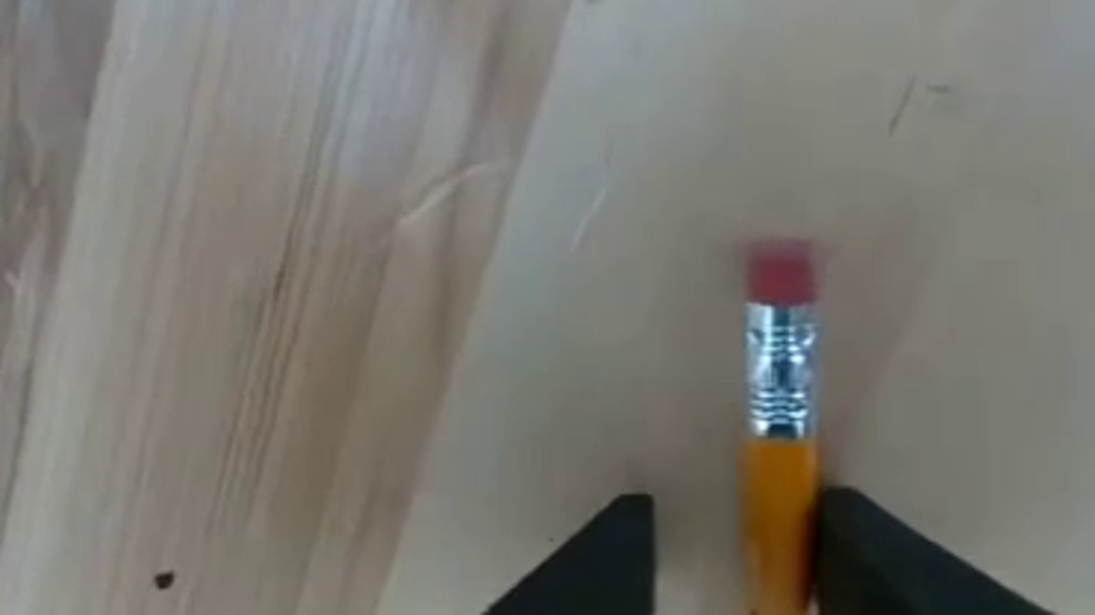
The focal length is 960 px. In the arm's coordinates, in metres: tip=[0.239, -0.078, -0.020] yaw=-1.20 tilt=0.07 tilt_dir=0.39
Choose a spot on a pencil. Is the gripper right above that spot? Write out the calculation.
Pencil: pixel (778, 604)
Spot straight below the gripper: (742, 541)
Error right in the image ≈ 0.003 m
Error up in the image ≈ -0.004 m
Image right, in the arm's axes = (cos(yaw), sin(yaw)) = (cos(-1.20), sin(-1.20)) = (0.362, -0.932)
Image up, in the arm's axes = (-sin(yaw), cos(yaw)) = (0.932, 0.362)
Move = error right × image right + error up × image up = 0.003 × (0.362, -0.932) + (-0.004) × (0.932, 0.362) = (-0.003, -0.004) m
Goal = tip + move = (0.239, -0.078) + (-0.003, -0.004) = (0.236, -0.082) m
Distance to move = √((-0.003)² + (-0.004)²) = 0.005 m
Lined up (within 0.02 m)? 0.005 < 0.02, so yes
